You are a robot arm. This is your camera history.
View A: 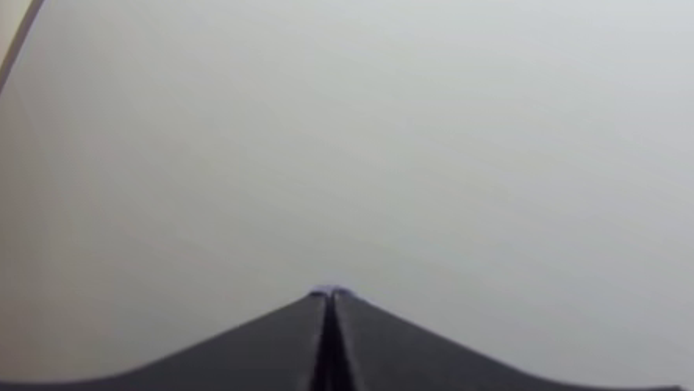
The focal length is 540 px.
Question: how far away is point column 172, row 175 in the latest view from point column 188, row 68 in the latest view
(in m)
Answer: 0.147 m

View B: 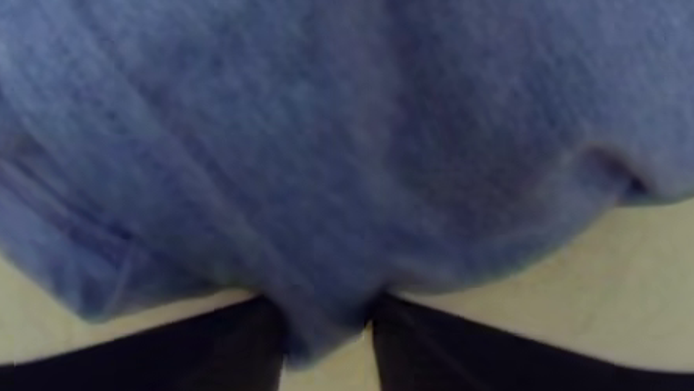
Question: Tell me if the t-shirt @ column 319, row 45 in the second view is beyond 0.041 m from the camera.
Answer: yes

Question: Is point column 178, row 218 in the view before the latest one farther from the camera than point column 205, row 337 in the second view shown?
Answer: yes

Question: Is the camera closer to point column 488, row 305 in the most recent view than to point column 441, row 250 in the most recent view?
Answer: no

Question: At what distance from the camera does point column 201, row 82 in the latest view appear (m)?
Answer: 0.085 m

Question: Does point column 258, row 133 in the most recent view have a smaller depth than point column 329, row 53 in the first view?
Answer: yes

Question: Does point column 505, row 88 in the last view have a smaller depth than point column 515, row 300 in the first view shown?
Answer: yes

